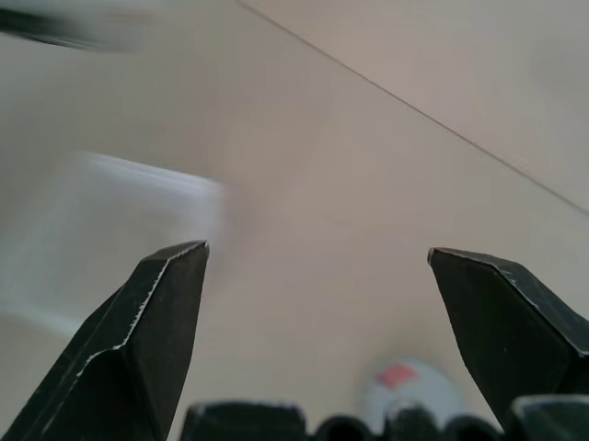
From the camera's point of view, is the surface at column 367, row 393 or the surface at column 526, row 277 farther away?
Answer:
the surface at column 367, row 393
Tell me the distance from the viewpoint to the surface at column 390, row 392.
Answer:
191 mm
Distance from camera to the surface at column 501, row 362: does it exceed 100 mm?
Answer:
no
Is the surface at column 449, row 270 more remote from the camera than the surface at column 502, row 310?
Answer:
yes
